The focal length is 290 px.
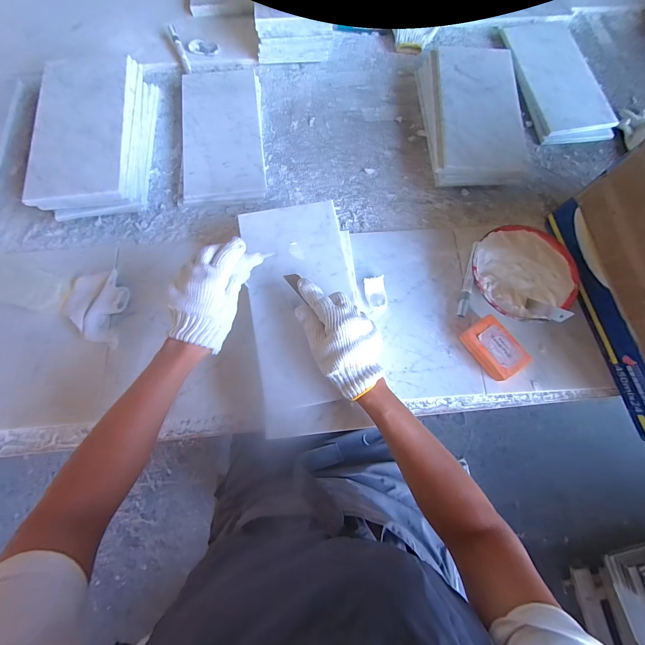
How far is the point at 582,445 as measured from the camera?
120.1 centimetres

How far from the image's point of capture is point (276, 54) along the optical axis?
64.0 cm

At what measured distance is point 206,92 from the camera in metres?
0.610

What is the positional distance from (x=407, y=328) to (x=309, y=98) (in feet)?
1.818

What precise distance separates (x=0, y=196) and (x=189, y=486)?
1.089 meters

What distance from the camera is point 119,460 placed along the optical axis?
0.986 feet

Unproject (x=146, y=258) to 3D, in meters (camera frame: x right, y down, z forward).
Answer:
(-0.316, -0.115, 0.526)

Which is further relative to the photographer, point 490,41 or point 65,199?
point 490,41

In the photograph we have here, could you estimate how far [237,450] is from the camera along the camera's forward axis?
55.3cm

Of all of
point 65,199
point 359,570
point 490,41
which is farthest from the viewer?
point 490,41

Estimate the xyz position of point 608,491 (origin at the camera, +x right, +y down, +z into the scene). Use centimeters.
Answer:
(114.2, 67.5, 117.2)

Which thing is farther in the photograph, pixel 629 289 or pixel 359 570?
pixel 629 289

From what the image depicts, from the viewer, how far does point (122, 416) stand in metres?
0.321

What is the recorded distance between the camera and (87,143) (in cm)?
50.1

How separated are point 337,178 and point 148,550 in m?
1.429

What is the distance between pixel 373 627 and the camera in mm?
167

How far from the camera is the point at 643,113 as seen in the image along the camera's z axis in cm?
65.0

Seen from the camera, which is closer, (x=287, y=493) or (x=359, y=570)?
(x=359, y=570)

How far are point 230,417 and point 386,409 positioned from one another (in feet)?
0.854

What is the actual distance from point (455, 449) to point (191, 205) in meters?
1.195

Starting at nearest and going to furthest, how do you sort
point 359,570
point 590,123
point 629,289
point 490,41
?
point 359,570 < point 629,289 < point 590,123 < point 490,41

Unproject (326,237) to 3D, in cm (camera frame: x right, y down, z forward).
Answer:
(0.6, -13.2, 45.2)

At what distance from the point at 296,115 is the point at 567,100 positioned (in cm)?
59.9
